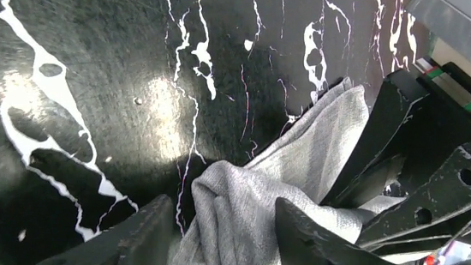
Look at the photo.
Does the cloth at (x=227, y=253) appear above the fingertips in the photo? no
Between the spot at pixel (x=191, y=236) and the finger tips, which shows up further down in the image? the spot at pixel (x=191, y=236)
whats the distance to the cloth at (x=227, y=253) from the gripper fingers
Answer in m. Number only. 0.022
